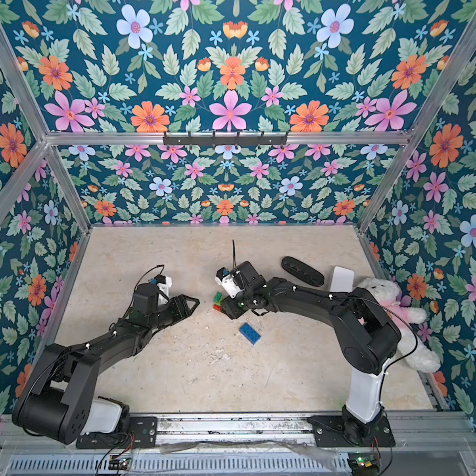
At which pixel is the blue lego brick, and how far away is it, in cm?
(252, 335), 90.4 cm
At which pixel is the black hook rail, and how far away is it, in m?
(259, 140), 0.932 m
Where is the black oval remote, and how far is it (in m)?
(292, 265), 1.058 m
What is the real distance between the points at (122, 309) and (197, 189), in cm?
51.9
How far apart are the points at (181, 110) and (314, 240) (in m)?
0.712
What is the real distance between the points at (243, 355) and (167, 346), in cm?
23.4
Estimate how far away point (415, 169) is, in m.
0.960
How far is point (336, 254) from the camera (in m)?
1.132
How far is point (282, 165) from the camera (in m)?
1.052
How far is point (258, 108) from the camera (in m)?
0.884
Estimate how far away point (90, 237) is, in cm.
119.6
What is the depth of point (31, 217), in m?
0.920
